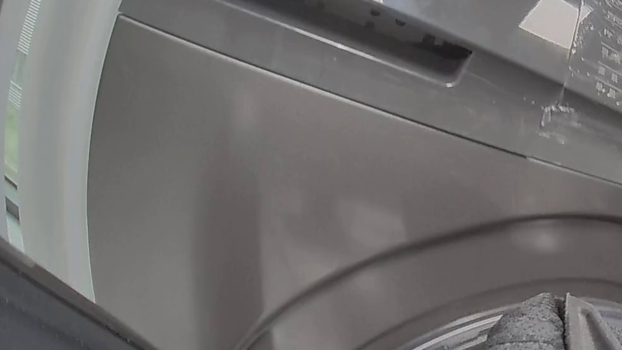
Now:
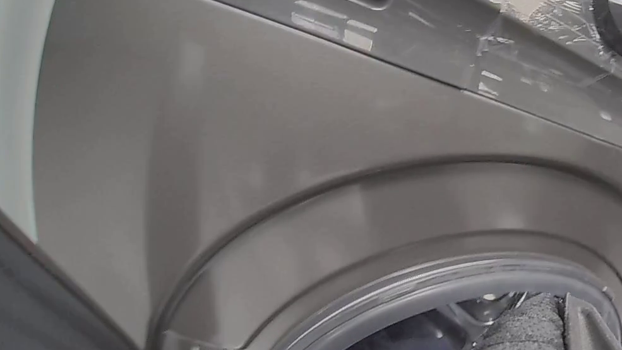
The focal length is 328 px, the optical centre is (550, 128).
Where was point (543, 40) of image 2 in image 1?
[602, 107]
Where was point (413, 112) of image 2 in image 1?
[482, 180]
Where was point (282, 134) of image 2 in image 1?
[357, 203]
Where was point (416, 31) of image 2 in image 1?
[484, 104]
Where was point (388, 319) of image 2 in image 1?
out of view
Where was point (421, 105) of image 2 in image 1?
[489, 172]
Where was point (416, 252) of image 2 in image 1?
[478, 303]
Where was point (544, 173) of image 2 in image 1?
[598, 226]
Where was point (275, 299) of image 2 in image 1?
[342, 348]
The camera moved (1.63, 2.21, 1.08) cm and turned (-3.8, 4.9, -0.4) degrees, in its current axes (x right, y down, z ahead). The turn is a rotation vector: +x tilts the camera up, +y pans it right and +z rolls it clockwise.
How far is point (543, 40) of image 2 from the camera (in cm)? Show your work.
In image 1: (602, 107)
Lens distortion: small
With the camera's turn undone = (602, 107) rotated by (3.8, -4.9, 0.4) degrees = (574, 86)
Parallax in y = 86 - 40 = 46 px
Pixels from centre = 86 - 128 = -42 px
Depth = (focal length · move down - pixels from centre · move ahead) / parallax = (328 · 2.21 - (-42) · 1.08) / 46 = (724.88 - (-45.36)) / 46 = 770.24 / 46 = 16.7 cm
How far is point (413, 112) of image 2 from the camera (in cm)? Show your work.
In image 1: (482, 180)
Lens distortion: small
With the camera's turn undone = (482, 180) rotated by (3.8, -4.9, 0.4) degrees = (453, 158)
Parallax in y = 158 - 112 = 46 px
Pixels from centre = 158 - 128 = 30 px
Depth = (focal length · move down - pixels from centre · move ahead) / parallax = (328 · 2.21 - 30 · 1.08) / 46 = (724.88 - 32.4) / 46 = 692.48 / 46 = 15.1 cm
